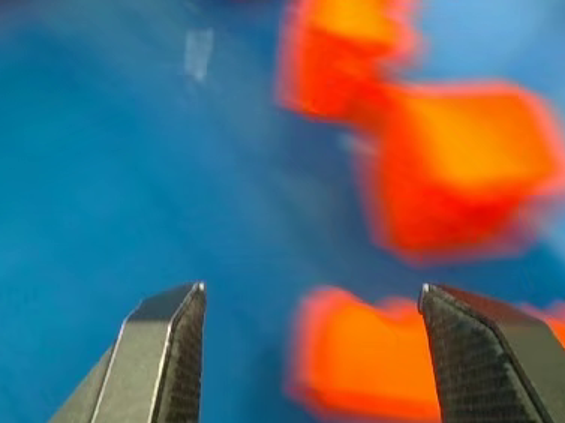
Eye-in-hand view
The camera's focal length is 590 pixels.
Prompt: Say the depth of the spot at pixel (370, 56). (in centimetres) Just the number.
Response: 15.3

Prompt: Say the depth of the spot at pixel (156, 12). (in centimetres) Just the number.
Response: 17.6

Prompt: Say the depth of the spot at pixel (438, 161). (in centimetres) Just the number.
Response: 13.1

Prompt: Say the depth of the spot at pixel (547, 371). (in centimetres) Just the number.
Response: 7.3

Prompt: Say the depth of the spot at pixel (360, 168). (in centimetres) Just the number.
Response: 16.0

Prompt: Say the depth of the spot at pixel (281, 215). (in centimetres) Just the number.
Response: 15.0

